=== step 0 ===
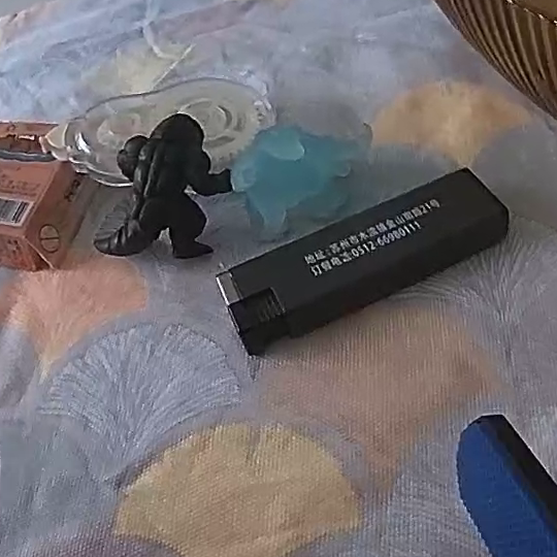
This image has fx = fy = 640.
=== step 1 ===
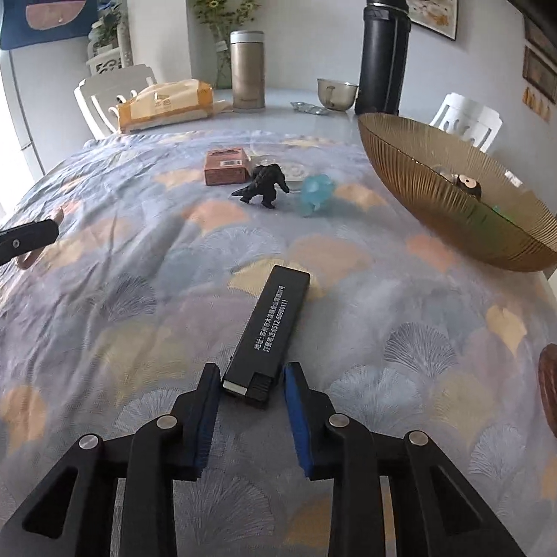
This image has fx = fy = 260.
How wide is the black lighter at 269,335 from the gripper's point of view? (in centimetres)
2.3 centimeters wide.
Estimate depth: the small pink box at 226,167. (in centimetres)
I'd estimate 22.6 centimeters.
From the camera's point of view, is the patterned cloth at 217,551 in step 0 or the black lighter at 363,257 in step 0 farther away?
The black lighter is more distant.
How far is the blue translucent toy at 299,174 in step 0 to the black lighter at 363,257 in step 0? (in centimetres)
approx 2.9 centimeters
